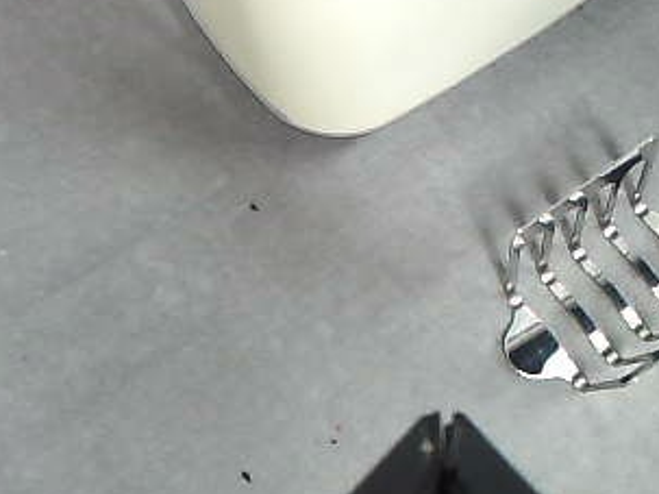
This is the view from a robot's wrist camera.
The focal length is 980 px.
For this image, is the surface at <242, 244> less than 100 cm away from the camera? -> yes
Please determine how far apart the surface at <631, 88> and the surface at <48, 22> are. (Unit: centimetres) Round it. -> approximately 29 cm
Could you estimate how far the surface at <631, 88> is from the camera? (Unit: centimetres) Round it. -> approximately 48 cm
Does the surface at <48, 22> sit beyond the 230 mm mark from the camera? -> yes
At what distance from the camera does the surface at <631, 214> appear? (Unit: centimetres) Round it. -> approximately 46 cm
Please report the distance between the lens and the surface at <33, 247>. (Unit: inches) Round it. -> approximately 19 in
